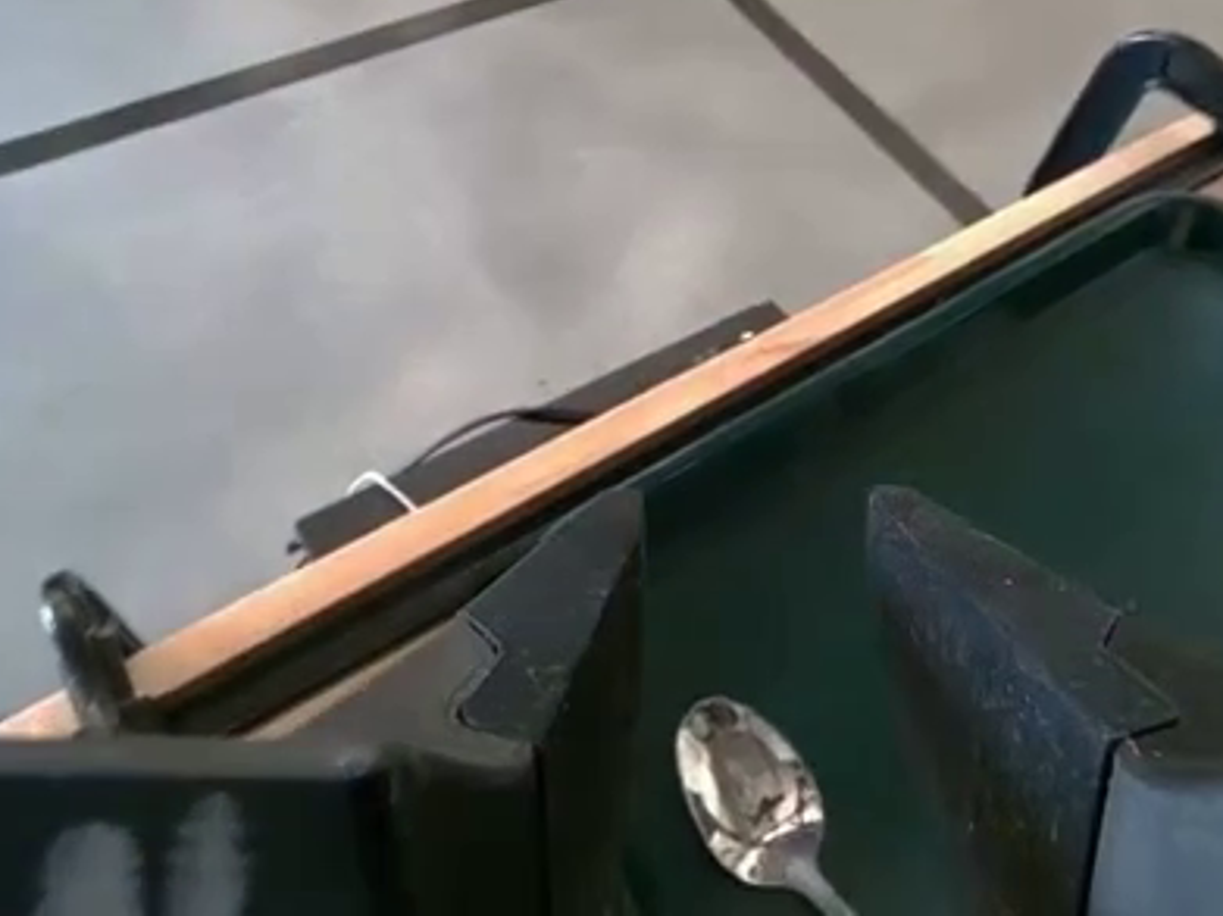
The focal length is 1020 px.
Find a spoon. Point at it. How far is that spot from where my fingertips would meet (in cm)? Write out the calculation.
Where the fingertips would meet: at (770, 539), depth ≈ 11.0 cm
Spoon: at (749, 780), depth ≈ 33.1 cm
Forward = object depth - fingertip depth = 33.1 - 11.0 = 22.1 cm
Right of the fingertips ≈ 1.4 cm
Down from the fingertips ≈ 11.8 cm
Distance = √(forward² + right² + down²) = √(22.1² + 1.4² + 11.8²) = 25.1 cm
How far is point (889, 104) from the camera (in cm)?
190.3
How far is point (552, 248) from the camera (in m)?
1.60
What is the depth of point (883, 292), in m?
0.47
